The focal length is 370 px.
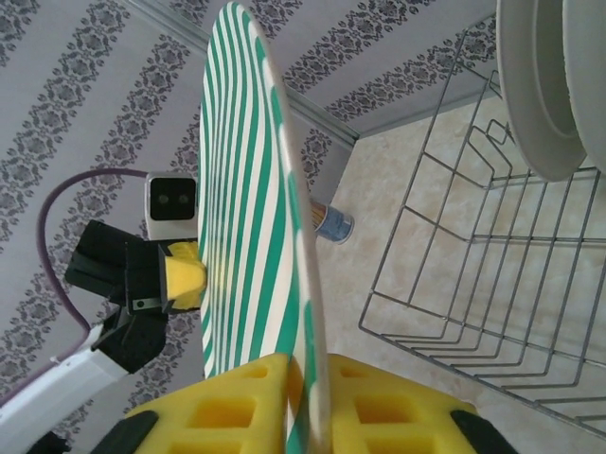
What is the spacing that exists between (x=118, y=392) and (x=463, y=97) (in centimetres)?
91.4

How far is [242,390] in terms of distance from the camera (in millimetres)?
71

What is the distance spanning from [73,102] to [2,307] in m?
0.426

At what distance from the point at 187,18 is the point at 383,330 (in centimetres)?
75.5

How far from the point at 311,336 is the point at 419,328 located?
49.2 cm

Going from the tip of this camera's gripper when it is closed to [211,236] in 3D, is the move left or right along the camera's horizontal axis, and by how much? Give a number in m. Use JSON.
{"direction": "left", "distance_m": 0.062}

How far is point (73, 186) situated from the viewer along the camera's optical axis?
0.752 meters

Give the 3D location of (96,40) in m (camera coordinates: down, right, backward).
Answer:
(-0.391, -0.424, -0.754)

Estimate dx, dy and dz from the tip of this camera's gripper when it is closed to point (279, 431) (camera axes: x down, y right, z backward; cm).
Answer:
(-0.3, -0.4, 3.5)

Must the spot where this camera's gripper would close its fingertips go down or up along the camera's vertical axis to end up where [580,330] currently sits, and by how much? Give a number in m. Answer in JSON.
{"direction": "down", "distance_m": 0.059}

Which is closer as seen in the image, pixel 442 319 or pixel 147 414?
pixel 147 414

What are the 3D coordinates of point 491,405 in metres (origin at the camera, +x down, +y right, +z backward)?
(0.183, 0.198, -0.387)

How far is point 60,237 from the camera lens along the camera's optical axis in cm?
74.8

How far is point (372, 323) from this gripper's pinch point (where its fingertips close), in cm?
53.3

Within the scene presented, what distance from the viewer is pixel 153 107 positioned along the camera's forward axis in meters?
0.806

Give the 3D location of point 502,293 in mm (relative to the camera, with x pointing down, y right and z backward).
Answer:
(73, 232, -430)

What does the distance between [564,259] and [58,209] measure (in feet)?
2.791

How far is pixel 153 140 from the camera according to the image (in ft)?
2.655

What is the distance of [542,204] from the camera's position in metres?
0.434

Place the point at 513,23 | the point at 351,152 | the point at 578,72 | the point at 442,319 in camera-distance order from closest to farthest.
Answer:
the point at 578,72
the point at 513,23
the point at 442,319
the point at 351,152

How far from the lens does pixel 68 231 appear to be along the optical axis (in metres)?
0.753

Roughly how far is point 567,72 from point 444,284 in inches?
12.72

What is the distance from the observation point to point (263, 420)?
0.061 m

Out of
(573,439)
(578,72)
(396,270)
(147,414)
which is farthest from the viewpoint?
(396,270)

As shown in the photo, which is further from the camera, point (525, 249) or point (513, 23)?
point (525, 249)

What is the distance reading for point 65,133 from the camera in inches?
29.23

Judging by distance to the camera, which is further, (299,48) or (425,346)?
(299,48)
